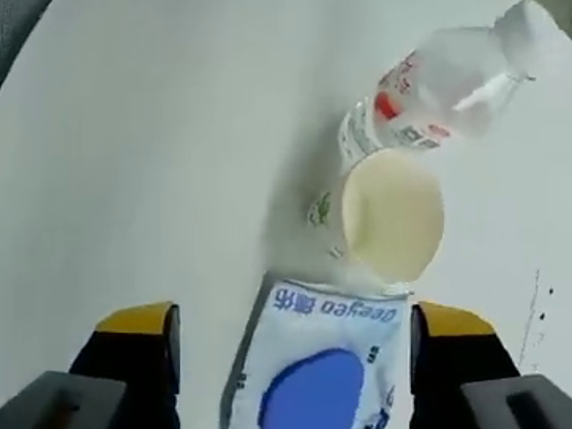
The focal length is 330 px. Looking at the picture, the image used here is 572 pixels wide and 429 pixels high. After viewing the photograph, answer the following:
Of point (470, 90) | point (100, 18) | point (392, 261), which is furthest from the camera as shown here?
point (100, 18)

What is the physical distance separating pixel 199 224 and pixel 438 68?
175 mm

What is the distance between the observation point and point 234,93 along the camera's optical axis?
23.5cm

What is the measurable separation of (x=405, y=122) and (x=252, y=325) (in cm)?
16.7

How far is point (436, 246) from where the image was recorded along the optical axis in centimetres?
17.5

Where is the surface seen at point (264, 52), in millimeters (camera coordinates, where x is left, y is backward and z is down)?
(17, -244, -129)

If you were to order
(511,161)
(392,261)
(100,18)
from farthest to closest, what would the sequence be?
(511,161) > (100,18) > (392,261)

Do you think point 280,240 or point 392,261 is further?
point 280,240

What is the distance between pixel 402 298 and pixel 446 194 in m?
0.109

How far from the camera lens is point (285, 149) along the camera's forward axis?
0.794 ft

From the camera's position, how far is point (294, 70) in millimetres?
249

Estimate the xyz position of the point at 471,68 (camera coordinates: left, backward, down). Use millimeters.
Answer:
(-84, -121, -62)

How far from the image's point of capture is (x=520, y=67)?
4.04 inches

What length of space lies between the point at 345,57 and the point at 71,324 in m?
0.307

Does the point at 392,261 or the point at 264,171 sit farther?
the point at 264,171

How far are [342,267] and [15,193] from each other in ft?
0.836

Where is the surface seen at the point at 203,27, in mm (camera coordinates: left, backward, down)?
(68, -232, -149)

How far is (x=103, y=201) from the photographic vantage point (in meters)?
0.207

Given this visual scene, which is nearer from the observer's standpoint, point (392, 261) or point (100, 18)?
point (392, 261)

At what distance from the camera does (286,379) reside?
0.218m

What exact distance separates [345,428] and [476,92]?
253 mm

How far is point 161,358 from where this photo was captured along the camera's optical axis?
0.261ft

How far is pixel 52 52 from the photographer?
0.199 meters
